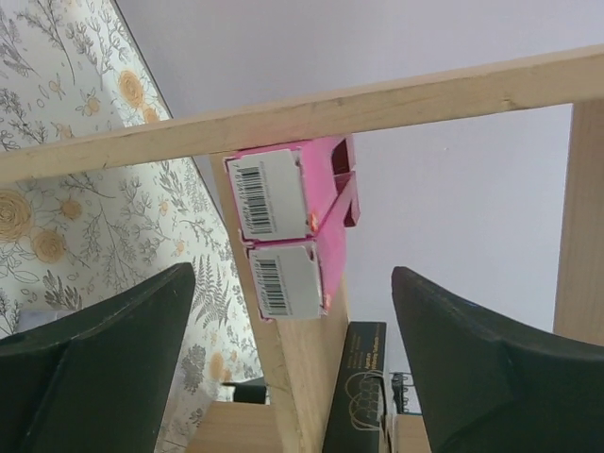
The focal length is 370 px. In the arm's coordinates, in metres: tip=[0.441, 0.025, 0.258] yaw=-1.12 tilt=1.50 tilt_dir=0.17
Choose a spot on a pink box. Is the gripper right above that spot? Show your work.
Pink box: pixel (296, 273)
Where the gripper would land: (291, 274)
Gap right in the picture ≈ 0.004 m
Gap up in the picture ≈ 0.001 m
Picture right, in the arm's axes = (cos(yaw), sin(yaw)) = (cos(-1.12), sin(-1.12)) = (0.436, -0.900)
Picture up, in the arm's axes = (-sin(yaw), cos(yaw)) = (0.900, 0.436)
Move = gap right * picture right + gap up * picture up = 0.004 * (0.436, -0.900) + 0.001 * (0.900, 0.436) = (0.003, -0.003) m
New position = tip + move = (0.441, 0.025) + (0.003, -0.003) = (0.444, 0.022) m
Distance to move = sqrt(0.003^2 + (-0.003)^2) = 0.004 m
Lined up (within 0.02 m)? 0.004 < 0.02, so yes
